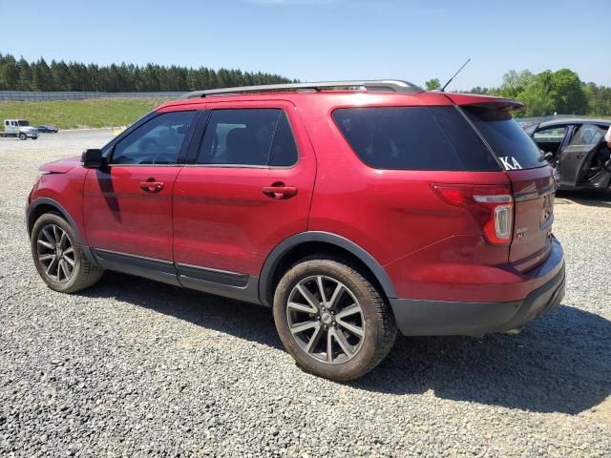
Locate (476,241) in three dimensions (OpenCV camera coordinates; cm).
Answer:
(92, 7, 261)

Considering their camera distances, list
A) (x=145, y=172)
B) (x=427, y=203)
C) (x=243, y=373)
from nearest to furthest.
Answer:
(x=427, y=203) → (x=243, y=373) → (x=145, y=172)

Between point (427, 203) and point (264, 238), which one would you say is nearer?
point (427, 203)

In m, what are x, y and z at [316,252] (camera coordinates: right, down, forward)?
(0.07, 0.15, 3.19)

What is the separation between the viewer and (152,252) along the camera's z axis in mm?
3918

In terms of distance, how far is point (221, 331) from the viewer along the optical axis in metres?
3.88

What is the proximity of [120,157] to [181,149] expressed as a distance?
738mm

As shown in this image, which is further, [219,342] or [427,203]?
[219,342]

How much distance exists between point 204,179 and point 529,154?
7.16 feet

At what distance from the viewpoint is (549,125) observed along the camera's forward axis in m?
10.4

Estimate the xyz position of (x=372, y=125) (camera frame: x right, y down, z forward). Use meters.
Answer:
(0.41, -0.63, 2.97)

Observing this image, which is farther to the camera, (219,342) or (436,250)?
(219,342)

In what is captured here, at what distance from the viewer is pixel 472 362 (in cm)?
341

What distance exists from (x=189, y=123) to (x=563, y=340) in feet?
10.9

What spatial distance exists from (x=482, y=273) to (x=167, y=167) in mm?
2452

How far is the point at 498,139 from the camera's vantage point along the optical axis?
2.85 m

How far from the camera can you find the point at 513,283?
266cm

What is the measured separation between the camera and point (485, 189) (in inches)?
102

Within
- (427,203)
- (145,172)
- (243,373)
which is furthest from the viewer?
(145,172)

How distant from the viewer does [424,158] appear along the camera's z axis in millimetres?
2768

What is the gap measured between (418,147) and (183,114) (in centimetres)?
201

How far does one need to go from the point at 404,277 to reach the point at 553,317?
2.10 m

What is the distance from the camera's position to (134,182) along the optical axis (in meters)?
3.94
